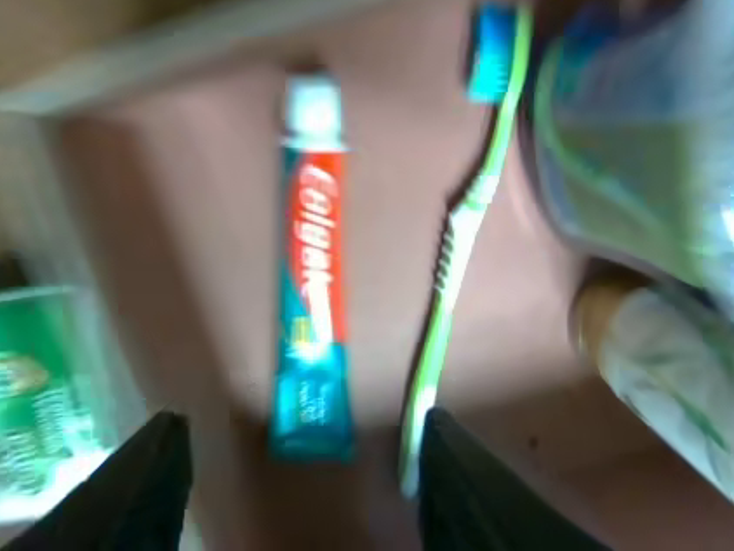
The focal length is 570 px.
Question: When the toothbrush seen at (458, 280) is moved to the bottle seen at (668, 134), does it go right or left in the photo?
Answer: Right.

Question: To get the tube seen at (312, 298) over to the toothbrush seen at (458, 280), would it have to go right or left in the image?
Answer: Right.

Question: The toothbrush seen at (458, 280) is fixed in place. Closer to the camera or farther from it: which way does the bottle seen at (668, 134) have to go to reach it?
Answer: Farther.

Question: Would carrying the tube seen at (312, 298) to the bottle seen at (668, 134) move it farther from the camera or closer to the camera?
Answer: Closer.

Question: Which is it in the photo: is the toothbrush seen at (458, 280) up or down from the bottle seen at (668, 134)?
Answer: Down.

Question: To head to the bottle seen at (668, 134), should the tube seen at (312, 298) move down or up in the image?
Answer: Up.

